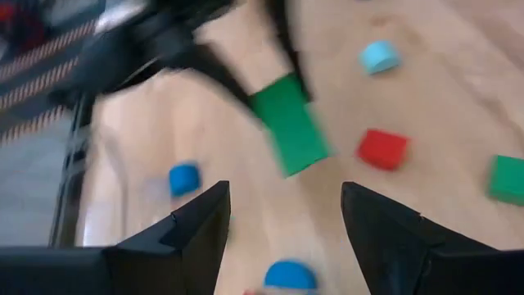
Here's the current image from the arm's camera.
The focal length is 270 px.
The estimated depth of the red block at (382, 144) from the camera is 0.24 m.
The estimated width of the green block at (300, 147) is 0.03 m.
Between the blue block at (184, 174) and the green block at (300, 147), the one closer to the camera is the green block.
